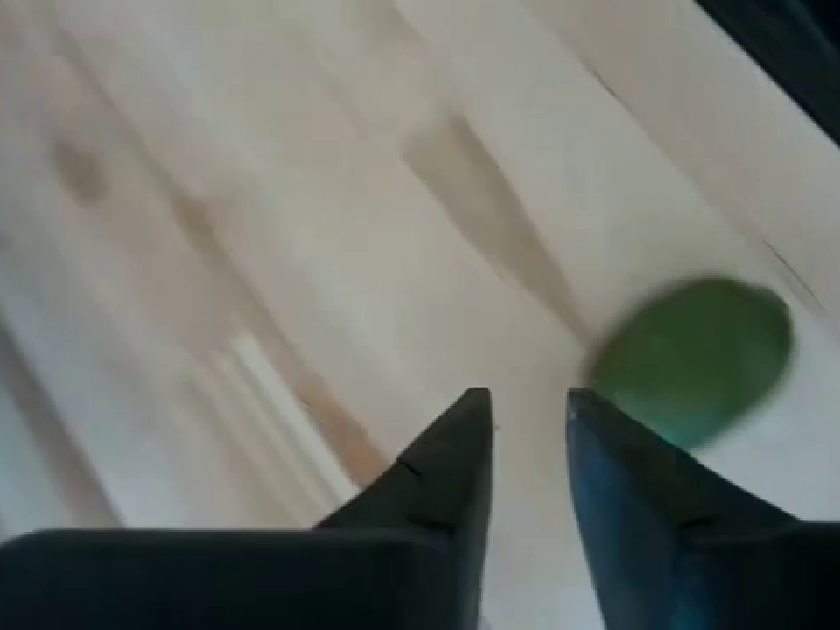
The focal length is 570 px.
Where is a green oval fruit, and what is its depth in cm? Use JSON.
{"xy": [692, 361], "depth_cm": 20.8}
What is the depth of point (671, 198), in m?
0.219
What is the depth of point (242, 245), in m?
0.239
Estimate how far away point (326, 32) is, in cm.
24.8
